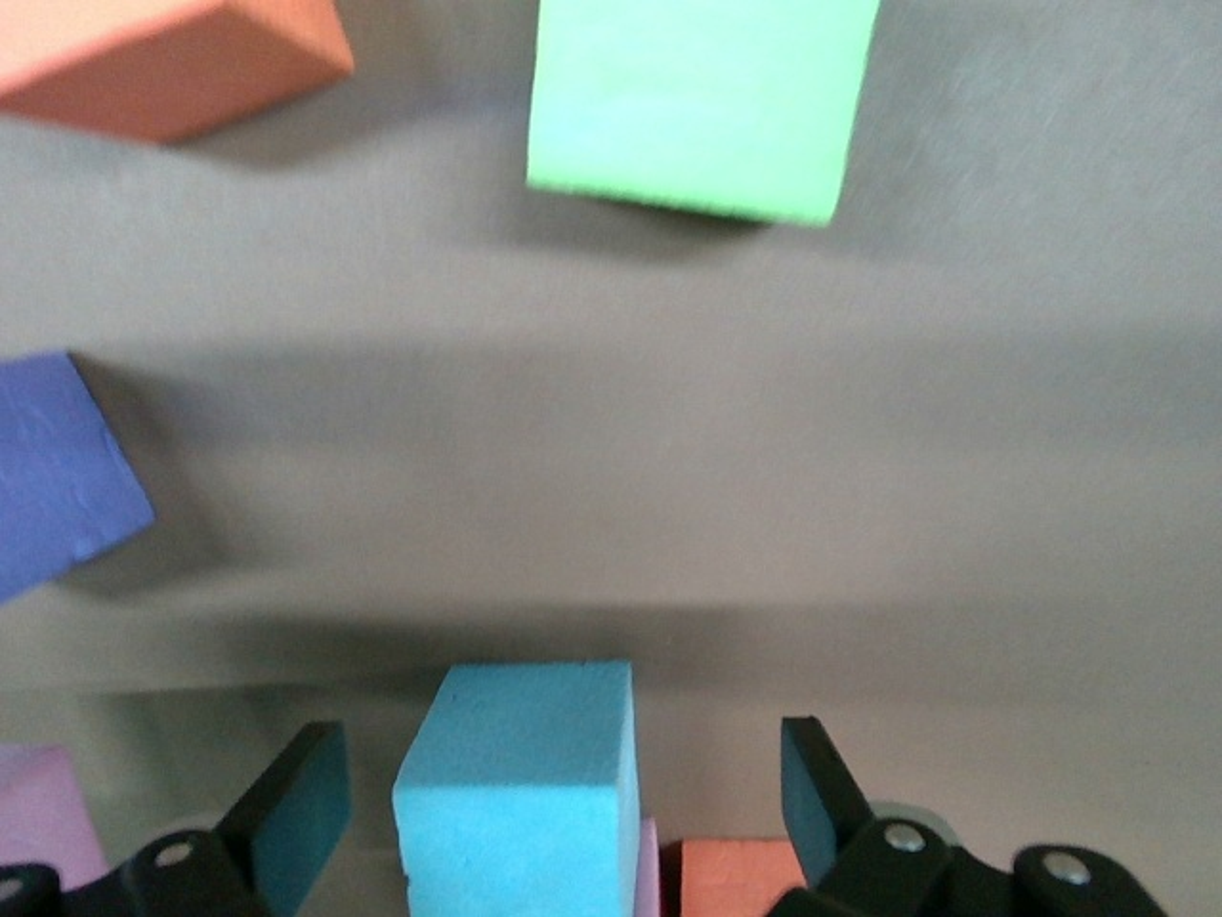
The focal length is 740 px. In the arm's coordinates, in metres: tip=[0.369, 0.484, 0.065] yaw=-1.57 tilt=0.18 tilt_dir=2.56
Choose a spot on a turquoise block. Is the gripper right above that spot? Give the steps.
Turquoise block: at (520, 784)
Where the gripper would land: (600, 593)
Offset right in the picture ~ -0.013 m
Offset up in the picture ~ -0.021 m
Picture right, in the arm's axes = (cos(yaw), sin(yaw)) = (cos(-1.57), sin(-1.57)) = (0.001, -1.000)
Picture up, in the arm's axes = (-sin(yaw), cos(yaw)) = (1.000, 0.001)
Move = offset right * picture right + offset up * picture up = -0.013 * (0.001, -1.000) + (-0.021) * (1.000, 0.001) = (-0.021, 0.013) m
New position = tip + move = (0.369, 0.484) + (-0.021, 0.013) = (0.348, 0.497) m
Length of the move = sqrt((-0.021)**2 + 0.013**2) = 0.025 m
Lined up (within 0.02 m)? 0.025 >= 0.02, so no
